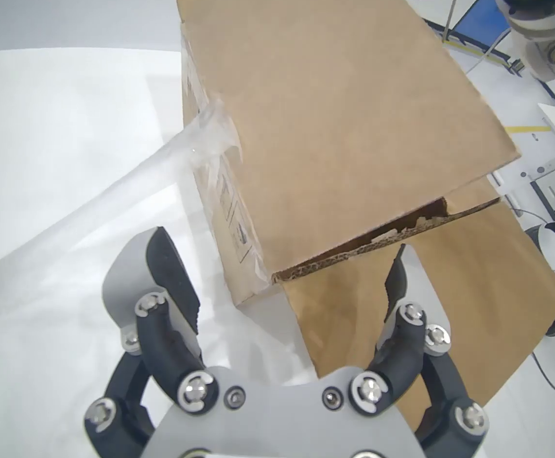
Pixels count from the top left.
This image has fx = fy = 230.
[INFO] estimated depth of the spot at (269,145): 142 mm
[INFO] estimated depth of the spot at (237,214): 163 mm
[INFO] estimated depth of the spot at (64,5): 1181 mm
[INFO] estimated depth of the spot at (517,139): 2466 mm
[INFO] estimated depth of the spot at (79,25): 1156 mm
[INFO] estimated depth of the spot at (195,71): 181 mm
